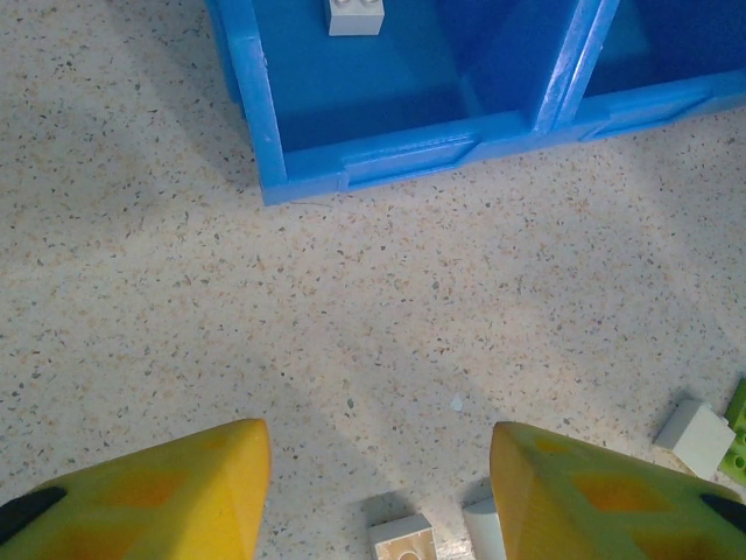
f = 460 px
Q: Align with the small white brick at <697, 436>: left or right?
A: Right.
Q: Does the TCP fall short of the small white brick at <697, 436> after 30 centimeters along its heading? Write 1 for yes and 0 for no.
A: 0
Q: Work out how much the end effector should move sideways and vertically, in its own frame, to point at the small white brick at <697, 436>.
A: Right by 19.8 centimeters / down by 14.2 centimeters.
